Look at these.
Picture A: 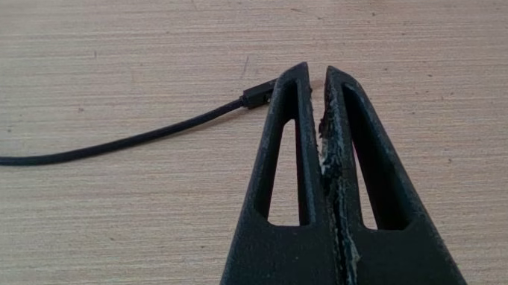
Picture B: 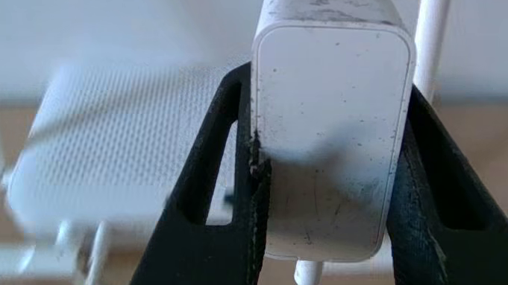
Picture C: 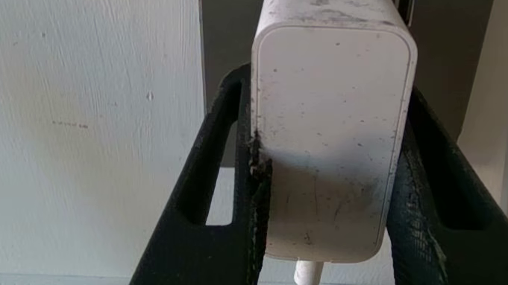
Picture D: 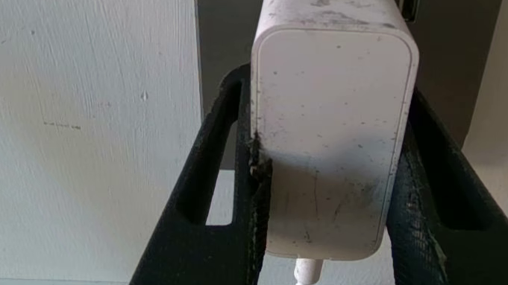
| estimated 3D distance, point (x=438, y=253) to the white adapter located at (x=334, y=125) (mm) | 31 |
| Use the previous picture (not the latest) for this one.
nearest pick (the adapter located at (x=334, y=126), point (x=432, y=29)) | adapter located at (x=334, y=126) |
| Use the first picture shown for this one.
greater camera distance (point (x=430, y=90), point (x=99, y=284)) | point (x=430, y=90) |
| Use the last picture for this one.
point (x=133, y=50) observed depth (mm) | 158 |
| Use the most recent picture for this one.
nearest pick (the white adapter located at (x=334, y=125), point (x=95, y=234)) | white adapter located at (x=334, y=125) |
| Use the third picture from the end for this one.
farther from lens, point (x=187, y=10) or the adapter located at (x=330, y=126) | point (x=187, y=10) |
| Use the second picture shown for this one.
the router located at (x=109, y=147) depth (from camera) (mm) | 278 |
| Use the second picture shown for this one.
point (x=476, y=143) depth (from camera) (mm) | 319 |
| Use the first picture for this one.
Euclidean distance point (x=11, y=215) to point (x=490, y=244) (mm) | 263 |
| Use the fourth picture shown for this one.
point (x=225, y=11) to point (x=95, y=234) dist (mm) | 109 |
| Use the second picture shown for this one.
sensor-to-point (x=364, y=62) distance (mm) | 86 |
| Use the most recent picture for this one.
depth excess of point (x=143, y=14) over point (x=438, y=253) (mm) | 78 |
